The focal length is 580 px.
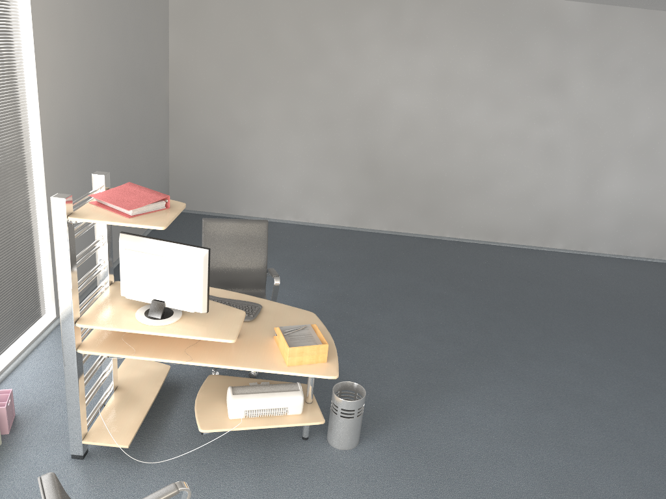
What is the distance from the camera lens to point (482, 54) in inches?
266

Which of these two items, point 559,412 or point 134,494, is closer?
point 134,494

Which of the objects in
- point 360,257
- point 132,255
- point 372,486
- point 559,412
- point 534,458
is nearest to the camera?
point 132,255

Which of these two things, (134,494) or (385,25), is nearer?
(134,494)

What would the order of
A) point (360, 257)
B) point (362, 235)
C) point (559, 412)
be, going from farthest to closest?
point (362, 235)
point (360, 257)
point (559, 412)

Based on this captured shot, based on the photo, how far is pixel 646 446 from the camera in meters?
3.95

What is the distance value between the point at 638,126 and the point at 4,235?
683 cm

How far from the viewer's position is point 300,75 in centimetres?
691

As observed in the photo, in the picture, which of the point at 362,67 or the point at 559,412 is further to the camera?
the point at 362,67

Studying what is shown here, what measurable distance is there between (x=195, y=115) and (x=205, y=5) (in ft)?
4.19

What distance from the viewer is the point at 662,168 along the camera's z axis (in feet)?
23.6

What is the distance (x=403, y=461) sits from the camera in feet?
11.7

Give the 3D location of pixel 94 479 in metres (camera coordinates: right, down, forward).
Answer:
(-1.32, 1.27, 3.19)

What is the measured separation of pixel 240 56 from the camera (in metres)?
6.85

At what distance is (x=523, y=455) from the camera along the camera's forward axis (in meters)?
3.73

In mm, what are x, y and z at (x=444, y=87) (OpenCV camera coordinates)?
(1336, -1944, 6909)

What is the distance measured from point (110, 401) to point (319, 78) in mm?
4631

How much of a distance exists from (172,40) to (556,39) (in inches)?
177

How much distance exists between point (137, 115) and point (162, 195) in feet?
11.2

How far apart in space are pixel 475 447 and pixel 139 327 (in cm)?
225

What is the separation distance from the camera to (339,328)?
5.06m

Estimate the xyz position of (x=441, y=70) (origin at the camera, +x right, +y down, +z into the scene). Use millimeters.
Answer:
(1292, -2126, 6843)

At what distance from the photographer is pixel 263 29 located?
674 centimetres
